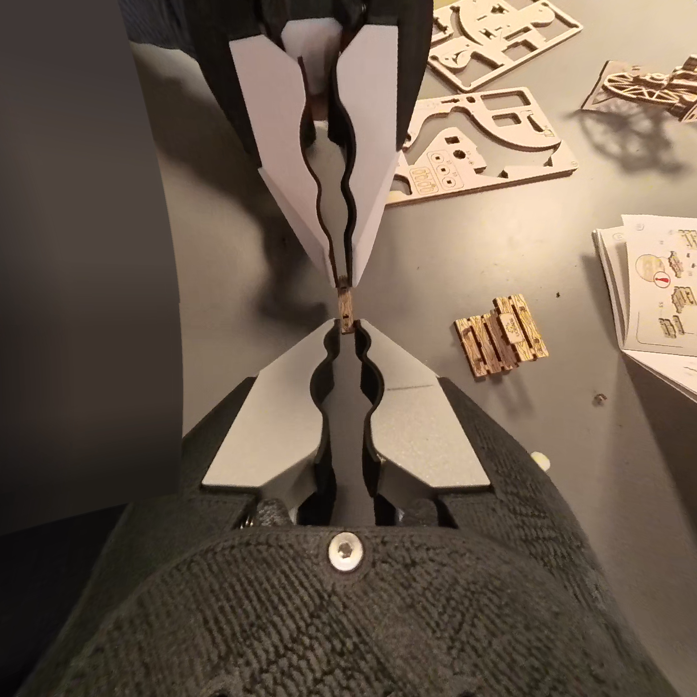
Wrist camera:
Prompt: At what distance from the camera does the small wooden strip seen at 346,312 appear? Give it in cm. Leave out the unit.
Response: 15.5

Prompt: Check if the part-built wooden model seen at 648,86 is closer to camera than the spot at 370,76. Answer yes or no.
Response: no

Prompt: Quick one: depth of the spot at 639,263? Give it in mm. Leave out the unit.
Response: 178

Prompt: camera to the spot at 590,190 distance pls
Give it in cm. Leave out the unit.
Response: 21.6

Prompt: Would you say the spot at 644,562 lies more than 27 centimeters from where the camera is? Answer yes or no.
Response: no

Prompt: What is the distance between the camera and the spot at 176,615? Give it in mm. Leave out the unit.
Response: 43

